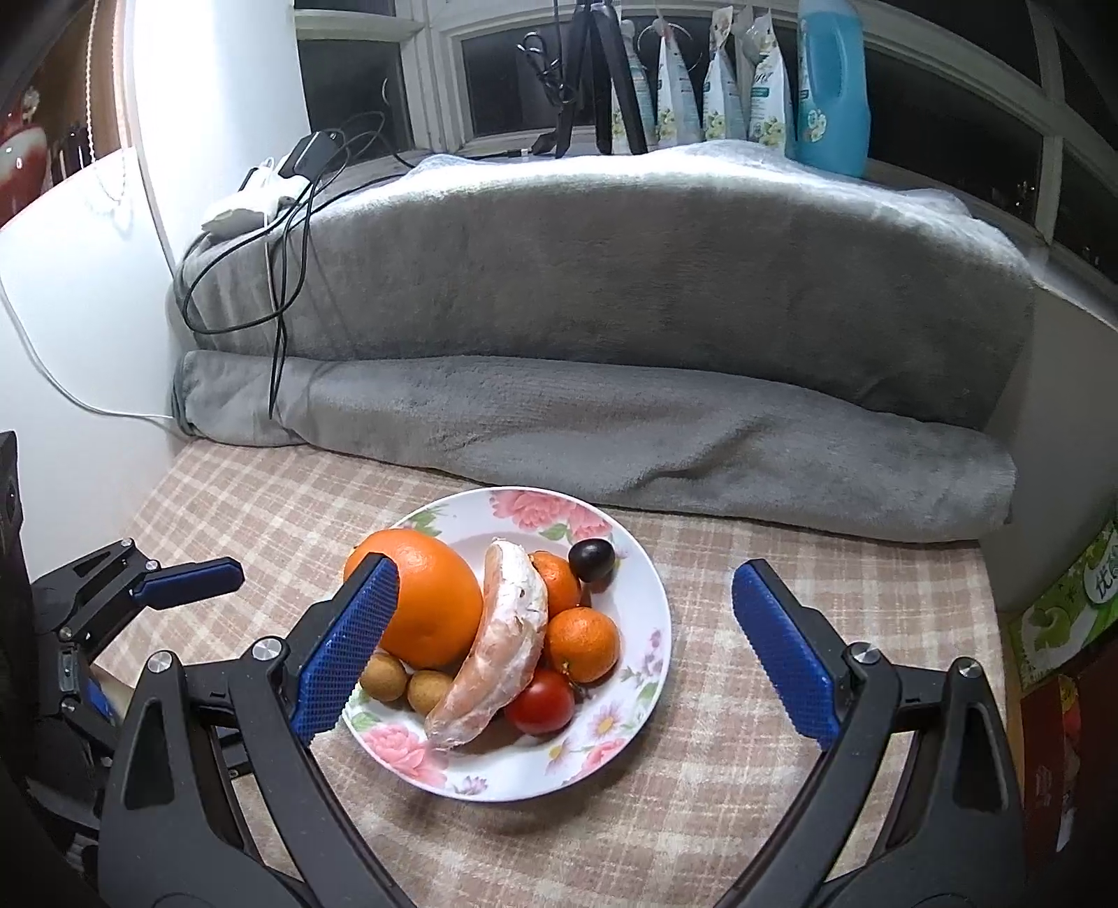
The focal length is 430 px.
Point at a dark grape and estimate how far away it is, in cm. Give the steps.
Pixel: (591, 559)
Endpoints: (570, 566), (616, 555)
Size in the image = sqrt((616 - 570)**2 + (566 - 555)**2) = 47 px
Physical size ~ 2.4 cm
Depth = focal length * physical size / size in the image = 430 * 2.4 / 47 = 22.0 cm
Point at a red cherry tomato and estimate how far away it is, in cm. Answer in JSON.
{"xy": [539, 703], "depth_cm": 16.2}
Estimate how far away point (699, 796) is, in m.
0.145
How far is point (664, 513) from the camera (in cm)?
27.6
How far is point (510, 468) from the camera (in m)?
0.293
